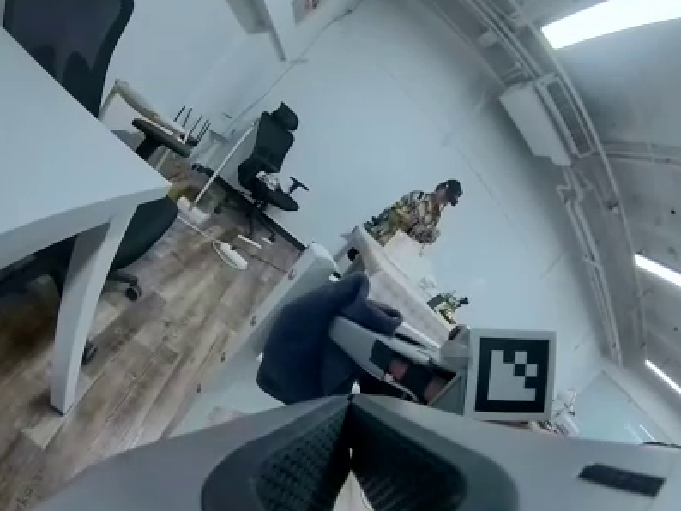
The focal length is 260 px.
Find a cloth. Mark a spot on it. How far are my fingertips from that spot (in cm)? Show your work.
Where the fingertips would meet: pixel (366, 394), depth: about 11.0 cm
Cloth: pixel (304, 366), depth: about 24.7 cm
Ahead = object depth - fingertip depth = 24.7 - 11.0 = 13.7 cm
Right of the fingertips: about -5.1 cm
Down from the fingertips: about 3.6 cm
Straight-line distance = sqrt(ahead^2 + right^2 + down^2) = sqrt(13.7^2 + (-5.1)^2 + 3.6^2) = 15.1 cm
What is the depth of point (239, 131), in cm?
230.8
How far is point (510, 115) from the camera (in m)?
2.36
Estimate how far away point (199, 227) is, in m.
1.71
